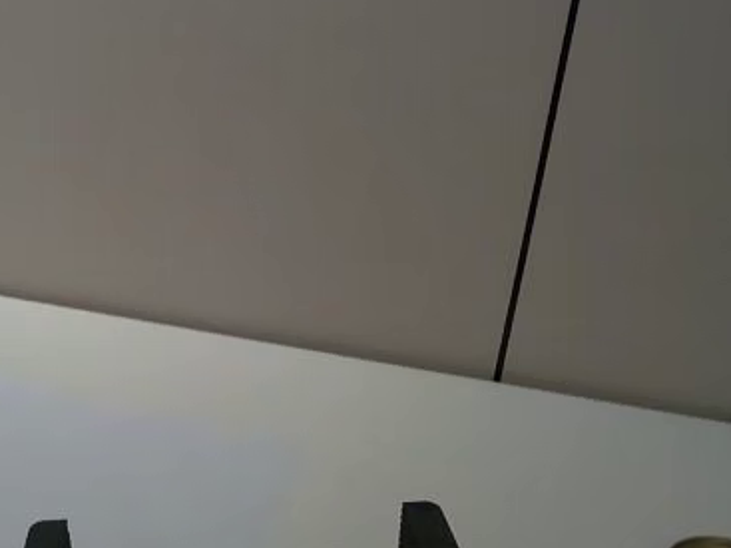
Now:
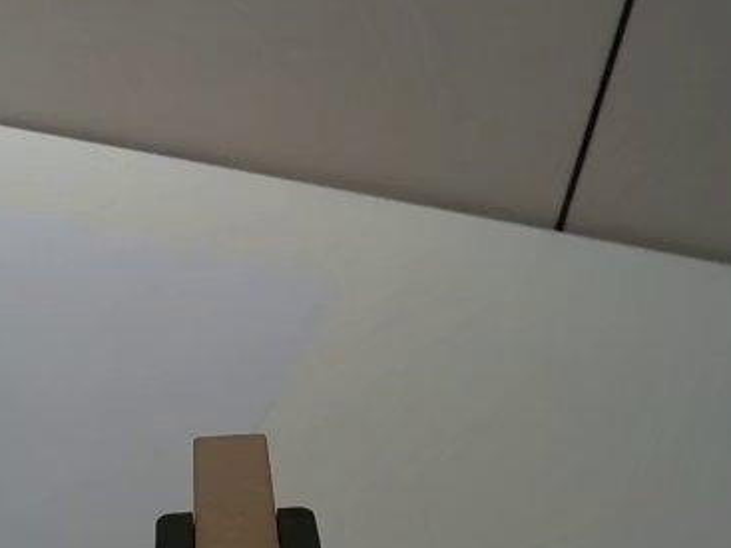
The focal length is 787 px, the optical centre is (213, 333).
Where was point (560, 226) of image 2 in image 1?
[497, 377]
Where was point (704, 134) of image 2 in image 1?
[608, 300]
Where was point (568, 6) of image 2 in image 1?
[485, 200]
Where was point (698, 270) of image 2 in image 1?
[615, 414]
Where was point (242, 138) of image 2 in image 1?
[215, 305]
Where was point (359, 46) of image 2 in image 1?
[313, 231]
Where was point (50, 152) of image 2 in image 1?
[46, 322]
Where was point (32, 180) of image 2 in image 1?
[32, 351]
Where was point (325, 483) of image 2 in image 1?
out of view
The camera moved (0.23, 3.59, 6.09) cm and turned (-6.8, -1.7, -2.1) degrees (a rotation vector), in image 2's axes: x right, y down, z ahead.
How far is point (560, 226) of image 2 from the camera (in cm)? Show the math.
Match in image 1: (497, 377)
Lens distortion: small
Without the rotation = (497, 377) rotated by (6.8, 1.7, 2.1) degrees = (523, 294)
Disparity in y = 294 − 226 = 68 px
Pixels from centre = 294 − 333 = -39 px
Depth = (focal length × move down − pixels from centre × move ahead) / disparity = (787 × 3.59 − (-39) × 6.09) / 68 = (2825.33 − (-237.51)) / 68 = 3062.84 / 68 = 45.0 cm
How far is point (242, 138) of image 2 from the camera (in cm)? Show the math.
Match in image 1: (215, 305)
Lens distortion: small
Without the rotation = (215, 305) rotated by (6.8, 1.7, 2.1) degrees = (241, 211)
Disparity in y = 211 − 138 = 73 px
Pixels from centre = 211 − 333 = -122 px
Depth = (focal length × move down − pixels from centre × move ahead) / disparity = (787 × 3.59 − (-122) × 6.09) / 73 = (2825.33 − (-742.98)) / 73 = 3568.31 / 73 = 48.9 cm
